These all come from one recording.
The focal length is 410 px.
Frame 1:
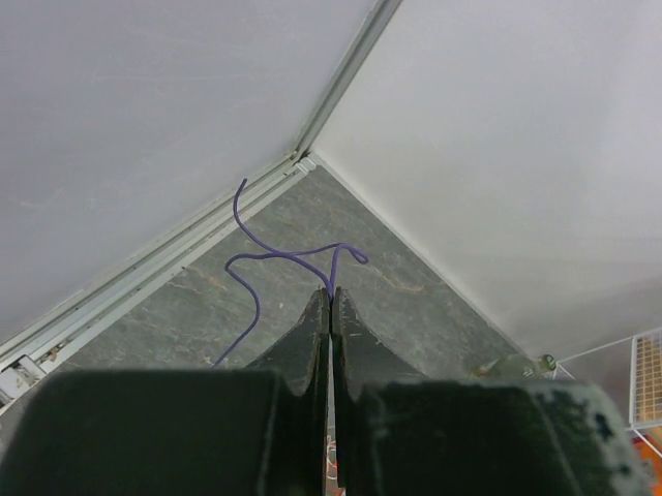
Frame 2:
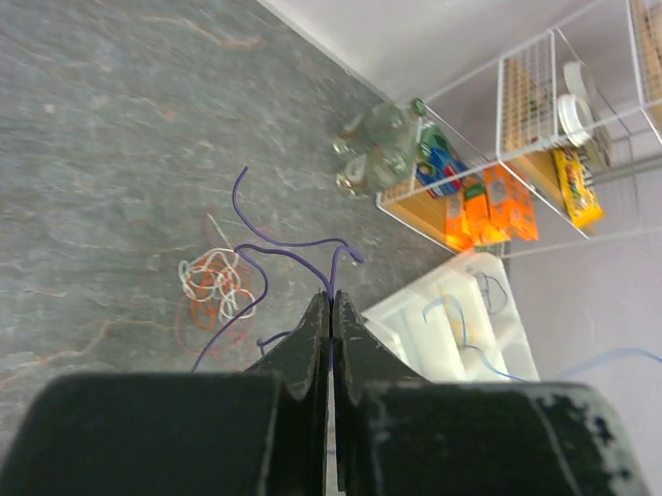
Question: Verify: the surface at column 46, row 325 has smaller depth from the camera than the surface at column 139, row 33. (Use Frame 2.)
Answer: Yes

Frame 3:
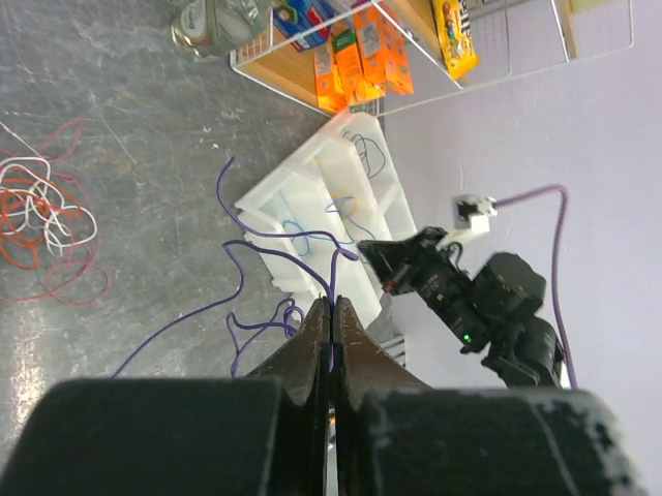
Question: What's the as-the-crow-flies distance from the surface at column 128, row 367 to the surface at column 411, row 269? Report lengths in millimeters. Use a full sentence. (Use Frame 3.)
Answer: The segment joining the surface at column 128, row 367 and the surface at column 411, row 269 has a length of 348mm.

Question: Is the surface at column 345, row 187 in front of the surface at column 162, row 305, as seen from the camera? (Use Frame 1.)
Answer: No

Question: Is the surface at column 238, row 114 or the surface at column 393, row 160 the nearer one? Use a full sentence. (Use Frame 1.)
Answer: Out of the surface at column 238, row 114 and the surface at column 393, row 160, closest to the camera is the surface at column 238, row 114.

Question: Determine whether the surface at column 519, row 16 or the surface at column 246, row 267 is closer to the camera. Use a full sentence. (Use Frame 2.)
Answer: Of the surface at column 519, row 16 and the surface at column 246, row 267, the one in front from the camera's view is the surface at column 246, row 267.

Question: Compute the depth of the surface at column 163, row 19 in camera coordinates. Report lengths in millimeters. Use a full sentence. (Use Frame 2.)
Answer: The image puts the surface at column 163, row 19 at a depth of 532mm.

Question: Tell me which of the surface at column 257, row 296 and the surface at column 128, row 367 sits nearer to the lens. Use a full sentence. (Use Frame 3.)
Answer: Of the surface at column 257, row 296 and the surface at column 128, row 367, the camera is closer to the surface at column 128, row 367.

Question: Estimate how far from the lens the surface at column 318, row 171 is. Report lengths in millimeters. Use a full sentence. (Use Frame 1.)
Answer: Looking through the camera, the surface at column 318, row 171 is about 884mm away.

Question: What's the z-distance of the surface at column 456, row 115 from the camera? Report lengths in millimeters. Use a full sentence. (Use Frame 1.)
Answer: Along the camera's viewing axis, the surface at column 456, row 115 is 723mm out.

